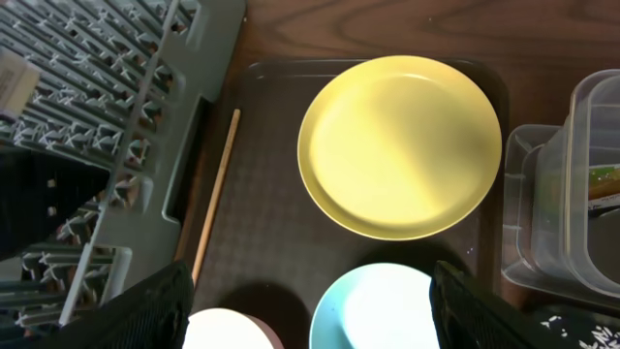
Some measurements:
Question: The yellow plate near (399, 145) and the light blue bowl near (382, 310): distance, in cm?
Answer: 15.4 cm

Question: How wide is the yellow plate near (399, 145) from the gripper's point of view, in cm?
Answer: 18.6 cm

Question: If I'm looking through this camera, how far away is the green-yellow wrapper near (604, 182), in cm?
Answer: 23.8 cm

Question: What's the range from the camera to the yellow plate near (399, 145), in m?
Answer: 0.310 m

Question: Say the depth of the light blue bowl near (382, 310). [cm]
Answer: 27.2 cm

